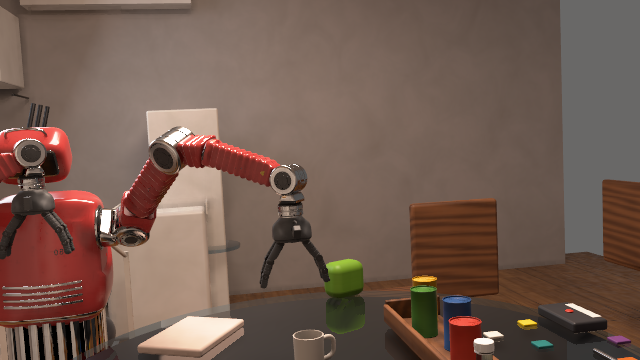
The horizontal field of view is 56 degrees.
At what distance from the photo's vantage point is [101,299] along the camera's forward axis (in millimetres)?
1710

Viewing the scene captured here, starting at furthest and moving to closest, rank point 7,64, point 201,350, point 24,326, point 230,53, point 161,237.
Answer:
point 230,53, point 7,64, point 161,237, point 24,326, point 201,350

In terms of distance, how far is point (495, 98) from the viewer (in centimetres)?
540.8

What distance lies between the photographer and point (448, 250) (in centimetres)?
287.9

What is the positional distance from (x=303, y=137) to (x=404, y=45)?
3.943 ft

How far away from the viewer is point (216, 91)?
4.960 metres

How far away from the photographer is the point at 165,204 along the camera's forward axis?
4284 mm

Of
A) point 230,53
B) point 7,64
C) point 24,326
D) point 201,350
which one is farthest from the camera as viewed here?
point 230,53

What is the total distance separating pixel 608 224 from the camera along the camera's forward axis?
140.36 inches

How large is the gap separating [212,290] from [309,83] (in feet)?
6.276

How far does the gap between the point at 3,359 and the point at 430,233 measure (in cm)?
208.9

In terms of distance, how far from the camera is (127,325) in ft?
13.190

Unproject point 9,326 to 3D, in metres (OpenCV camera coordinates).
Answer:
(-0.864, 0.408, 1.664)

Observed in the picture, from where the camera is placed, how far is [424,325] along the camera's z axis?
59.71 inches

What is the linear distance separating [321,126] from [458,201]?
2415 mm

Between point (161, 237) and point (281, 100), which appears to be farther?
point (281, 100)

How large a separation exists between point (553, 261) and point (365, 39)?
2712mm

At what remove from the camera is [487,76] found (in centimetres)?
538.1

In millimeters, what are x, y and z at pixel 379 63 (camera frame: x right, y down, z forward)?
(517, -1012, 5194)

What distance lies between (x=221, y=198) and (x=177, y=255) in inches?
21.39

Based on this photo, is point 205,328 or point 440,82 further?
point 440,82

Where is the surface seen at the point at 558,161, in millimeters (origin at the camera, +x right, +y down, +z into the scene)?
(2217, -172, 5559)

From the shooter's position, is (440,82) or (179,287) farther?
(440,82)
